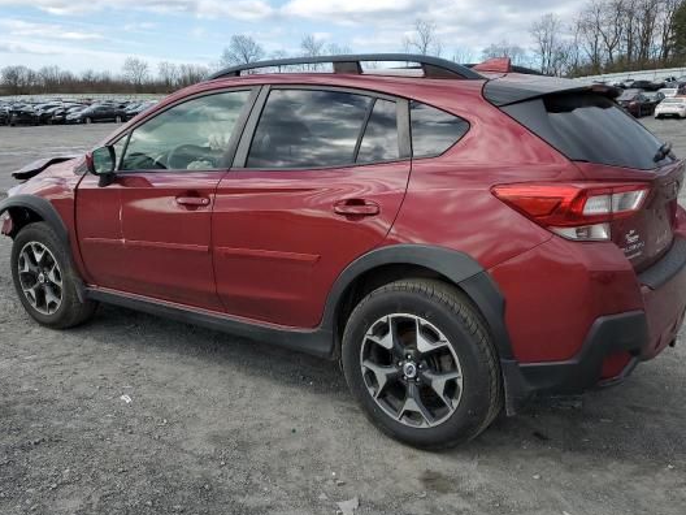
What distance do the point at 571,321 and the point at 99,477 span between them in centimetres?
216

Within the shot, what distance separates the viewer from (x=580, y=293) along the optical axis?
277 centimetres

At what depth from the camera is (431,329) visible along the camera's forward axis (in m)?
3.11

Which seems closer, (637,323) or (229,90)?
(637,323)

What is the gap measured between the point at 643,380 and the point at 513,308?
1.68 m

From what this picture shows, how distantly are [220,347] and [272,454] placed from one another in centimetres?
146

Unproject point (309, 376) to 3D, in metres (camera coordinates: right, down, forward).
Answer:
(-0.20, 0.73, 4.17)

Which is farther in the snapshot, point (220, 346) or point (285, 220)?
point (220, 346)

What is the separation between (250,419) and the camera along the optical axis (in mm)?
3618

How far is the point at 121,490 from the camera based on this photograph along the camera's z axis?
9.69ft

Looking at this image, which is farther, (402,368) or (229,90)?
(229,90)

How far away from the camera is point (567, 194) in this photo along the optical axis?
9.12 ft

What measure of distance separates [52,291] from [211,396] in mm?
1717

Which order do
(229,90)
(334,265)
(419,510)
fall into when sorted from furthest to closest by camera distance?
(229,90) > (334,265) > (419,510)

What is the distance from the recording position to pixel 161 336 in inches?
191

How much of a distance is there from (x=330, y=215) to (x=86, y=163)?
206 cm

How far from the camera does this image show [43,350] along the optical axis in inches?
180

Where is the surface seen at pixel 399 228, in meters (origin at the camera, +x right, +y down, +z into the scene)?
(0.26, -0.13, 3.11)

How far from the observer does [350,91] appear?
11.5ft

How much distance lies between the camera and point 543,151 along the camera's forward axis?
291cm

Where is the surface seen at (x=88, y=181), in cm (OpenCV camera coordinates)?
(-165, -49, 447)

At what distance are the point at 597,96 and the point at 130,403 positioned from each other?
2.98 meters

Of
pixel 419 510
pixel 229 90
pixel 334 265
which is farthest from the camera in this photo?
pixel 229 90
